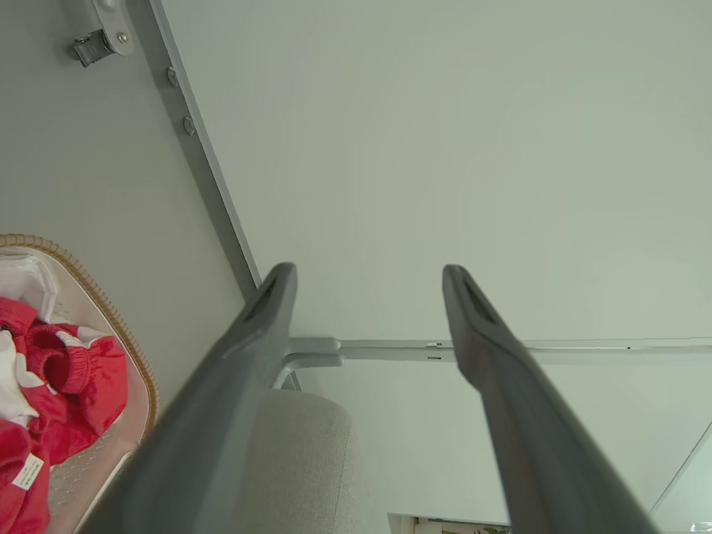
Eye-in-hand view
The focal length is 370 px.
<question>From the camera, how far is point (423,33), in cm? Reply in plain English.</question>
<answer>The camera sees point (423,33) at a depth of 52.3 cm.</answer>
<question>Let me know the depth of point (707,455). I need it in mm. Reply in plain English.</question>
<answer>Point (707,455) sits 1002 mm from the camera.</answer>
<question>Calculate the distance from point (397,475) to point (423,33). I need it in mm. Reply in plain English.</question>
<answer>Point (397,475) and point (423,33) are 1373 mm apart.</answer>
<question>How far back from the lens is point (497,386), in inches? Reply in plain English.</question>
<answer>The estimated depth of point (497,386) from the camera is 2.7 in.</answer>
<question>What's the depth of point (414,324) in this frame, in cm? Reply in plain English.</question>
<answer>Point (414,324) appears at a camera distance of 88.5 cm.</answer>
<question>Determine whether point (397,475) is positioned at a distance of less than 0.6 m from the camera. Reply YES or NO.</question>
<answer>NO.</answer>
